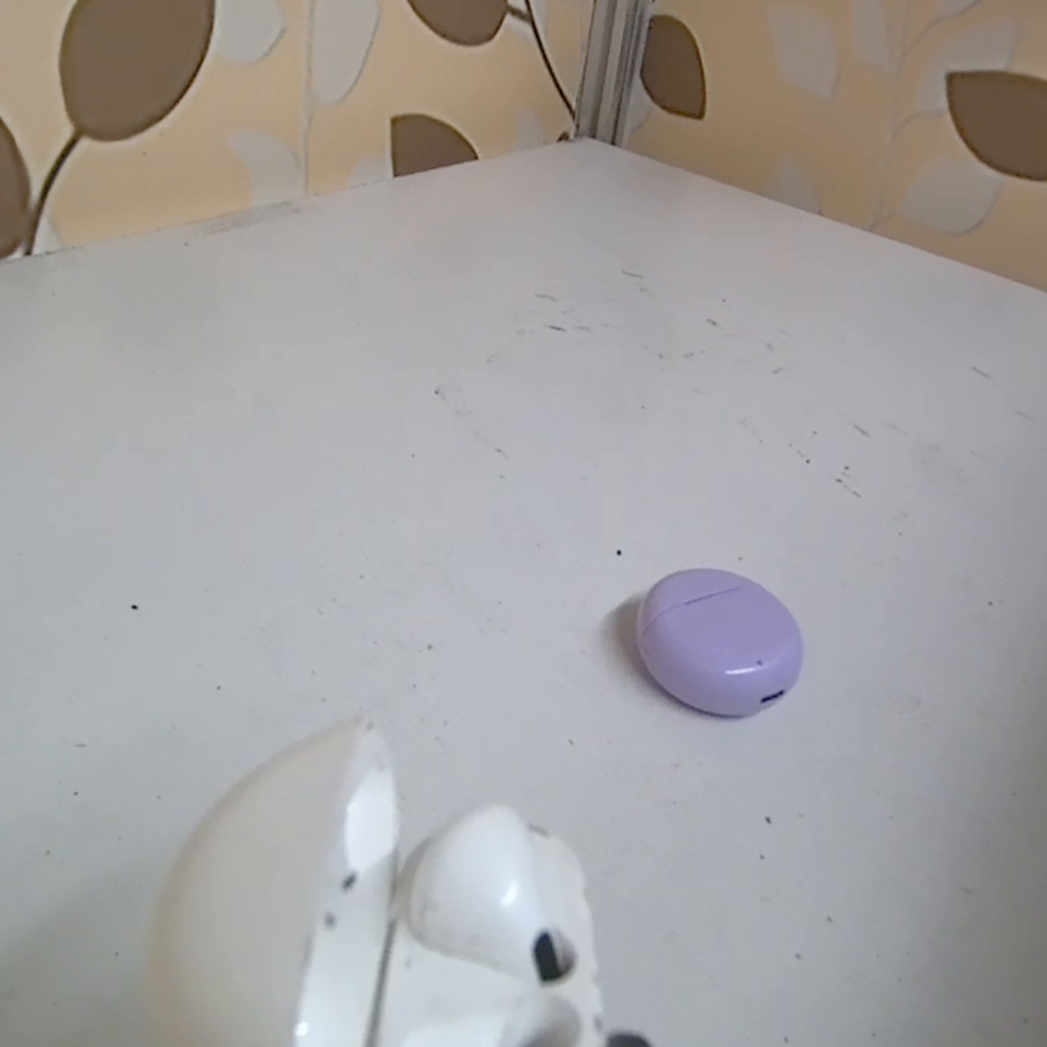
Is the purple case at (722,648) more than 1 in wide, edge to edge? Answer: yes
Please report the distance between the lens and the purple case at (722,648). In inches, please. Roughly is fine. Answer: 10 in from the camera.
